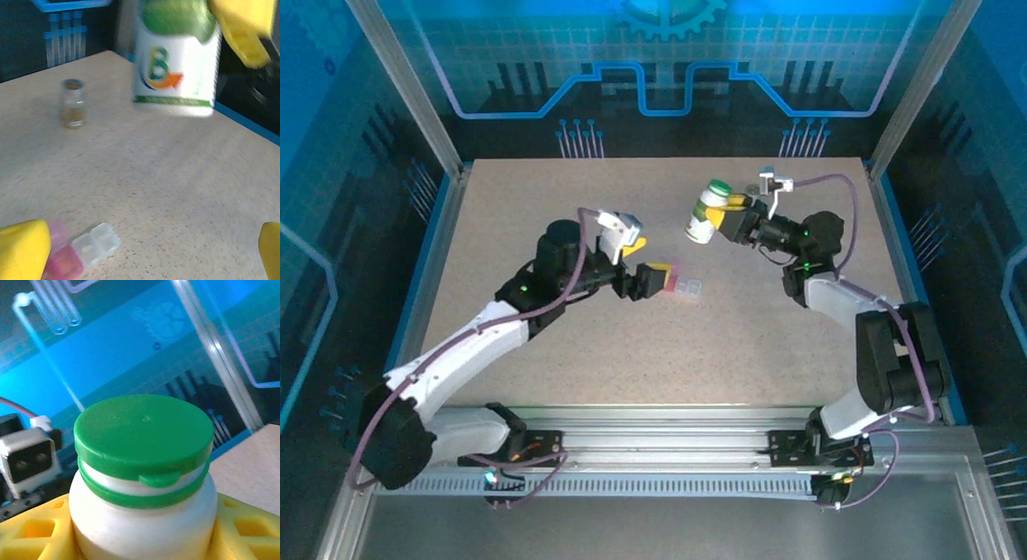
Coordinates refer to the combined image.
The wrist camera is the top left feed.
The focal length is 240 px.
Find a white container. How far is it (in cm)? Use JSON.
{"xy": [174, 64], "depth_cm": 12.4}
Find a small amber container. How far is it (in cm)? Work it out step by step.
Pixel: (72, 104)
Opposite edges: (72, 78), (72, 128)
Span in pixels = 128 - 78 = 50 px
Actual span ≈ 10.0 cm
Distance from the camera = focal length × actual span / span in pixels = 240 × 10.0 / 50 = 48.0 cm
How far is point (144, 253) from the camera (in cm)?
35.1
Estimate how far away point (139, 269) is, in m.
0.333
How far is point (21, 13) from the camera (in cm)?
50.7
